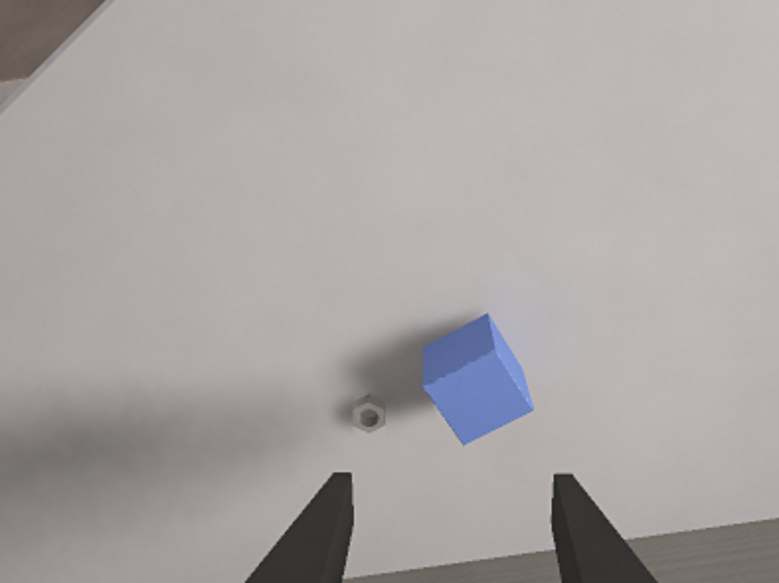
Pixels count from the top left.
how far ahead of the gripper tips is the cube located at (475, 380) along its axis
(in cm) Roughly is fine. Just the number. 3
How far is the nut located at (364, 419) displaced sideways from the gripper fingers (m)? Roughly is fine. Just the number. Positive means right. -0.03
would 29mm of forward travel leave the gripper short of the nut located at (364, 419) Yes.
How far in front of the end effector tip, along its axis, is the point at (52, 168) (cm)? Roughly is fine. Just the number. 5
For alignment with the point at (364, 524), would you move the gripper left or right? left
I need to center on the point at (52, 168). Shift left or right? left
